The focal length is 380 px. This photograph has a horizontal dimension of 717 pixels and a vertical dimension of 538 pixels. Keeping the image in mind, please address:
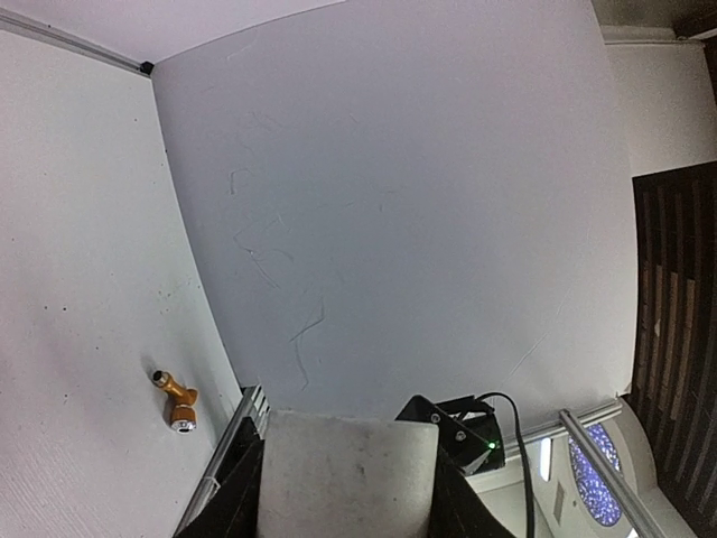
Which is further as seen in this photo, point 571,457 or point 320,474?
point 571,457

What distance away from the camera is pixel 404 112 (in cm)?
68.3

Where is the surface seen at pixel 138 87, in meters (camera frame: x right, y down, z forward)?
(-0.397, -0.327, 0.592)

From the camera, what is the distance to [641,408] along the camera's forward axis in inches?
83.52

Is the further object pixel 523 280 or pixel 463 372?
pixel 463 372

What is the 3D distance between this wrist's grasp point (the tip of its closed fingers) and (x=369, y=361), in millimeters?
729

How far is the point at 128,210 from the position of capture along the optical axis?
0.528m

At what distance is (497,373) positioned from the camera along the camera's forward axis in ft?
2.626

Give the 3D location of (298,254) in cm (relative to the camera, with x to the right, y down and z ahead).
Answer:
(-10.1, -1.4, 75.6)

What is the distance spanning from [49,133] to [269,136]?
1.368 ft

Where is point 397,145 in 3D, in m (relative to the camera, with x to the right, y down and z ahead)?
(0.091, -0.222, 0.698)

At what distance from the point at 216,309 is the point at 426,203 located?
490mm

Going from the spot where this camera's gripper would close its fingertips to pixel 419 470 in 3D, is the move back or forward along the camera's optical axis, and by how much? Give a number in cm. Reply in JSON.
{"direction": "back", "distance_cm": 1.9}

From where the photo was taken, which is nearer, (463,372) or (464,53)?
(464,53)

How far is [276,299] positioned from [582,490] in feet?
12.372

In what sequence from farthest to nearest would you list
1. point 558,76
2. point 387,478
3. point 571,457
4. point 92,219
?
point 571,457
point 558,76
point 92,219
point 387,478

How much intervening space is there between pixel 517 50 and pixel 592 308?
589 millimetres

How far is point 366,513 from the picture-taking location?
0.217 feet

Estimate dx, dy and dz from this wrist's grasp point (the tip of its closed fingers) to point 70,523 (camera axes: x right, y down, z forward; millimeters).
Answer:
(-291, 221, 163)

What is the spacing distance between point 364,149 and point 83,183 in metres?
0.491

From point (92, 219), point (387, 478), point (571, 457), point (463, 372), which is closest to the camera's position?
point (387, 478)

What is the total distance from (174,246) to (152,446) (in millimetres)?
362

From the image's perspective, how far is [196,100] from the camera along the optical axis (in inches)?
27.12

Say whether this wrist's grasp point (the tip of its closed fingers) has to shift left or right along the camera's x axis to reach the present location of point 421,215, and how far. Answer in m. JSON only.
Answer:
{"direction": "right", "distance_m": 0.141}

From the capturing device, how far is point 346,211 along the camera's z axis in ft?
2.401

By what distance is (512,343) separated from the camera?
30.79 inches

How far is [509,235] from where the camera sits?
0.728 m
